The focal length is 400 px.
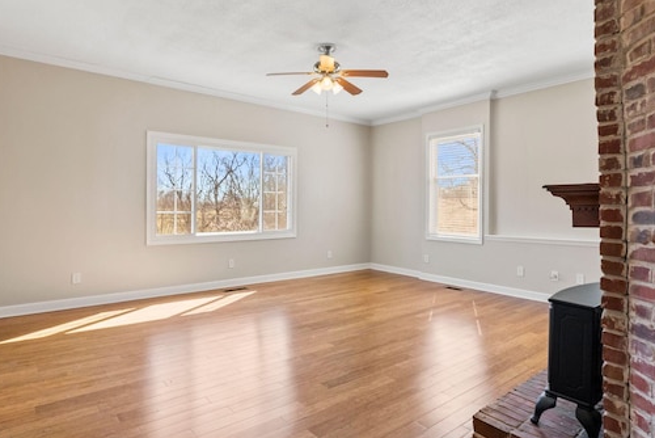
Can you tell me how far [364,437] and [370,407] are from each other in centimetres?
32

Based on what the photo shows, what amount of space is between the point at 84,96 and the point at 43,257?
1884 millimetres

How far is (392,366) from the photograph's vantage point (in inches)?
120

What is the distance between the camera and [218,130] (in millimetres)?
5569

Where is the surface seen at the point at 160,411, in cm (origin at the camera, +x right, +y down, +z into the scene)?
(-98, 112, 235)

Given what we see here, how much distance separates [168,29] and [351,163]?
419cm

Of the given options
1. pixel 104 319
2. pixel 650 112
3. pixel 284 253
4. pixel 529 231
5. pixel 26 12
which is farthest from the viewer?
pixel 284 253

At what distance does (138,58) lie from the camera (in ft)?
14.0

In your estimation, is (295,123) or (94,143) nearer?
(94,143)

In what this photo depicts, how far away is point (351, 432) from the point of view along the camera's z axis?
7.10ft

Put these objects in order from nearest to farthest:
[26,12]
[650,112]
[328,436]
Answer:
[650,112] → [328,436] → [26,12]

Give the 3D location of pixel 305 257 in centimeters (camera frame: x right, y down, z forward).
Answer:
(-36, 63, 662)

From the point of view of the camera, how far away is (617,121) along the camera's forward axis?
155cm

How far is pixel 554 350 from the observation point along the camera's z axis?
2047 mm

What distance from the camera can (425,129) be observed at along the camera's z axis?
21.0ft

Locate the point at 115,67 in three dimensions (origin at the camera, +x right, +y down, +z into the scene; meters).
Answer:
(-2.50, -1.79, 4.58)

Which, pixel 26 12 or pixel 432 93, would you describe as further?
pixel 432 93

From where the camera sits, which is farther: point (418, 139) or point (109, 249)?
point (418, 139)

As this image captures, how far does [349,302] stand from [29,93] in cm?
430

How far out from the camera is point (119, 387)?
2636mm

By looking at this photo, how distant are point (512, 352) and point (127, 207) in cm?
443

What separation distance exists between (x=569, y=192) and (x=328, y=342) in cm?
234

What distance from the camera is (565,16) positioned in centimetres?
332
